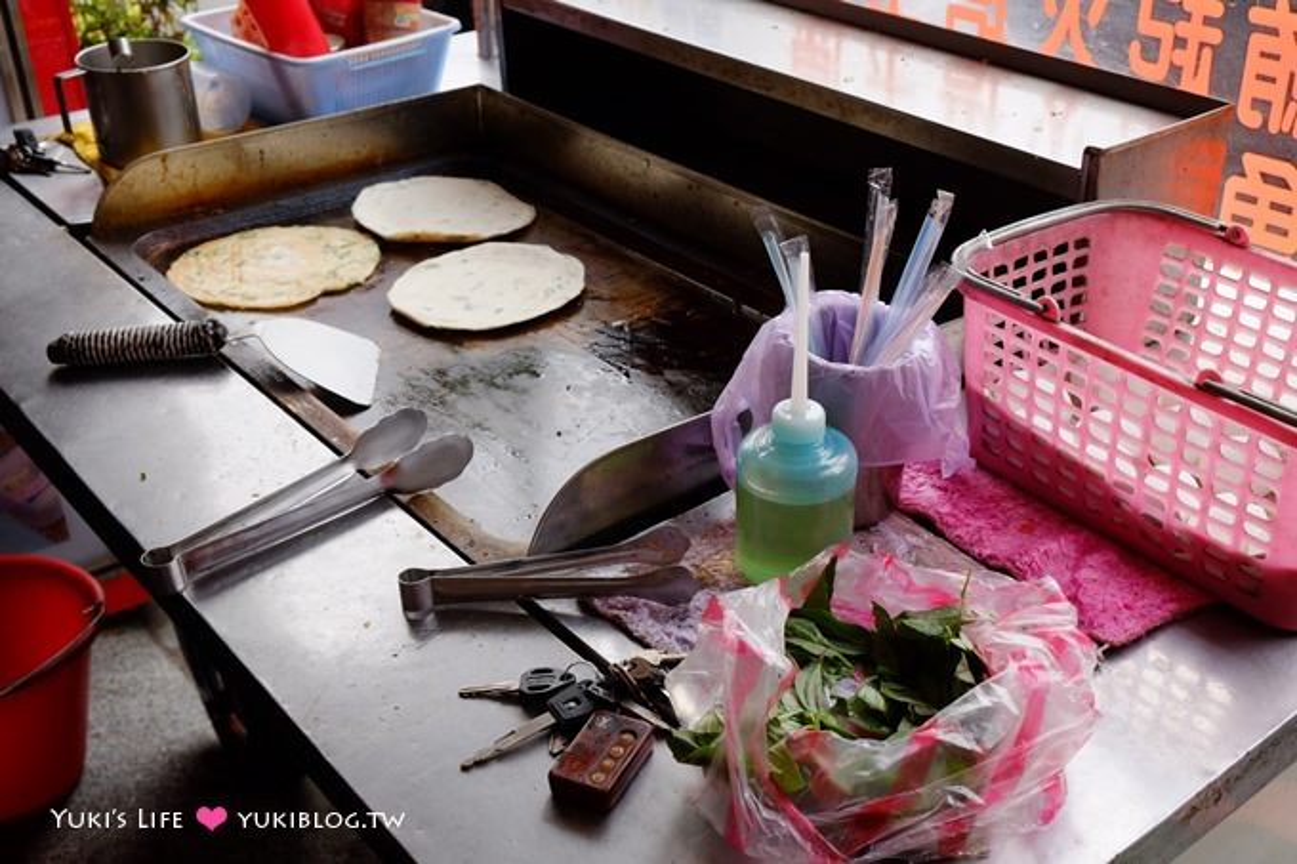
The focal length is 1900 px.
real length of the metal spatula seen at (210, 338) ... 0.25 m
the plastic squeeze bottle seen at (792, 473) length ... 0.20 m
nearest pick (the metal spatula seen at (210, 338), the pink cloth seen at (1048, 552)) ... The pink cloth
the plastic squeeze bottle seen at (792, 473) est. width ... 0.07 m
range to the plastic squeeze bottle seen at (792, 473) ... 1.16 m
